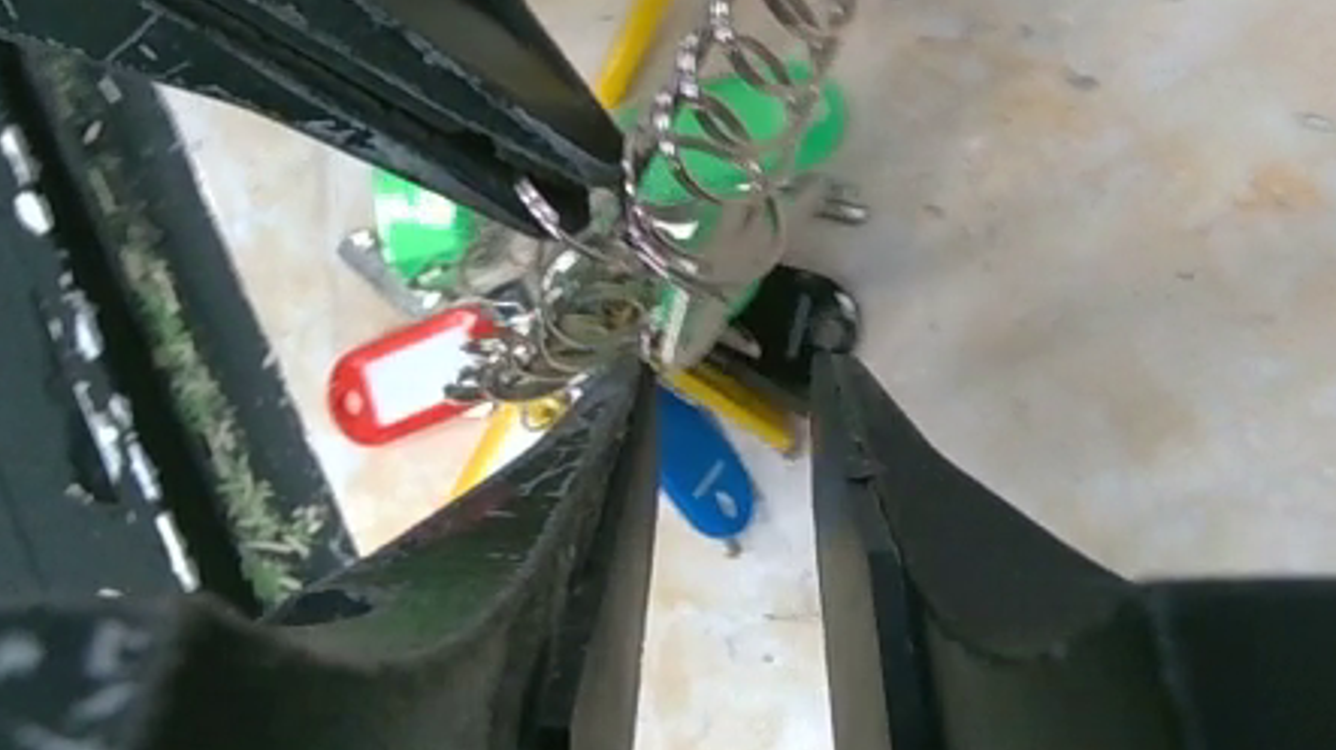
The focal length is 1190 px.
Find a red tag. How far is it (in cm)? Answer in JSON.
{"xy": [391, 385], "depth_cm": 26.1}
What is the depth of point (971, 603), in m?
0.072
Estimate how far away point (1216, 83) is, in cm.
22.1
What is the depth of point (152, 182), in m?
0.302
